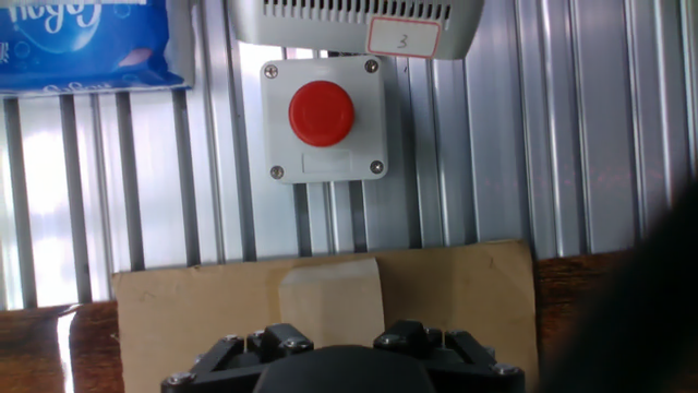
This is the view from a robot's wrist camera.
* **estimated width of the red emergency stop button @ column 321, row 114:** 33 millimeters
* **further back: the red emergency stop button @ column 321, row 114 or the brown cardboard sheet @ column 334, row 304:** the brown cardboard sheet
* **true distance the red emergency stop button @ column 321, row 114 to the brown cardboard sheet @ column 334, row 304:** 112 millimeters
